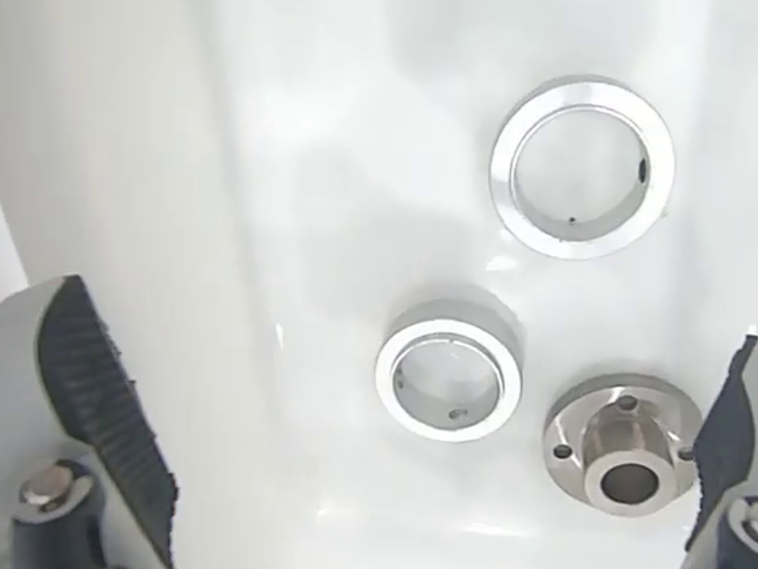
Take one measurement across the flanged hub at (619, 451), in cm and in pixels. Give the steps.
Physical size ≈ 4.7 cm
Edges: (611, 514), (629, 375)
Size in pixels = sqrt((629 - 611)^2 + (514 - 375)^2) = 140 px
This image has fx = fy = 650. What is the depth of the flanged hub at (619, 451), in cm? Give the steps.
Depth = focal length * physical size / size in pixels = 650 * 4.7 / 140 = 21.8 cm
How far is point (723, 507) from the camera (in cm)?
8.7
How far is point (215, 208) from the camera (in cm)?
21.3
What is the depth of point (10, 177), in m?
0.215
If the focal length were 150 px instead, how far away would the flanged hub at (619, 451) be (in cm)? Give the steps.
Depth = focal length * physical size / size in pixels = 150 * 4.7 / 140 = 5.0 cm
